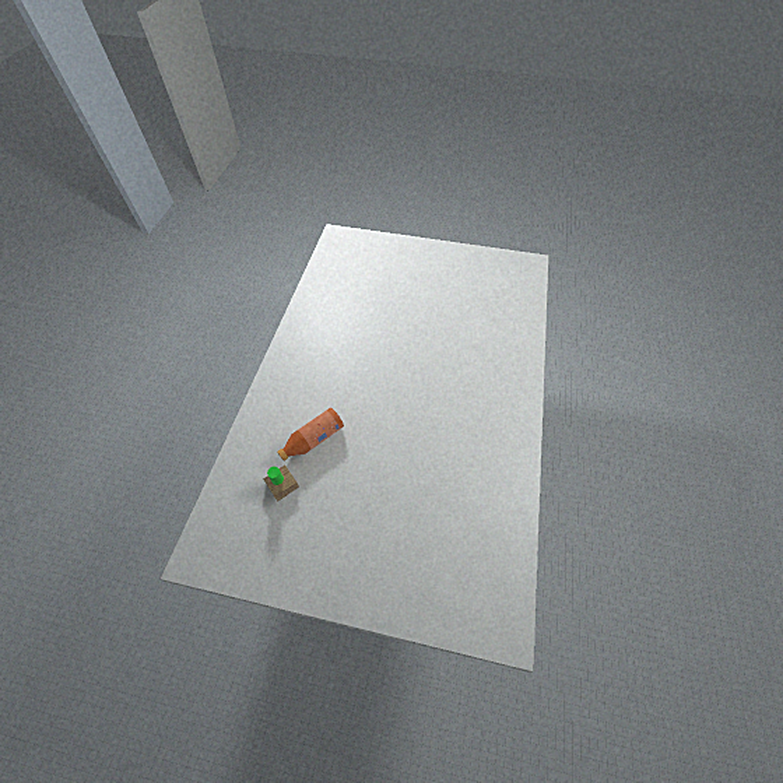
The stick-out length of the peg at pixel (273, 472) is 1.8 inches.
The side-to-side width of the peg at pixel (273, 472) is 1.2 inches.
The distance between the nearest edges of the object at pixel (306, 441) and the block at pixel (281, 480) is 0.5 inches.
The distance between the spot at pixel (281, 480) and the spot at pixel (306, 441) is 4.4 inches.
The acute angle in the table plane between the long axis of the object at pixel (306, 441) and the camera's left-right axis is 40°.
